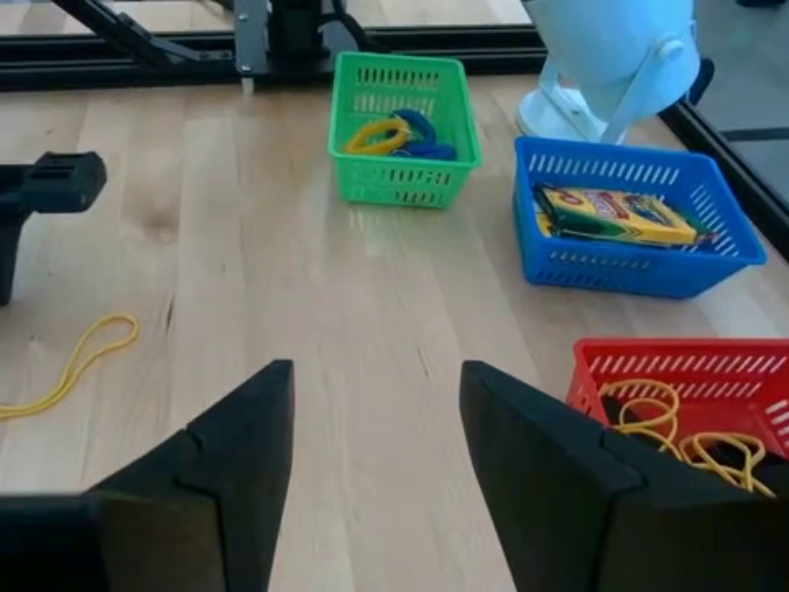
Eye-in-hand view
1. Tell me, which is farther from the gripper's fingertips: the red basket at pixel (770, 388) or the green basket at pixel (382, 83)?
green basket
2. Please determine whether the blue basket at pixel (678, 272) exceeds 0.5 metres in straight-line distance from the gripper's fingertips.
no
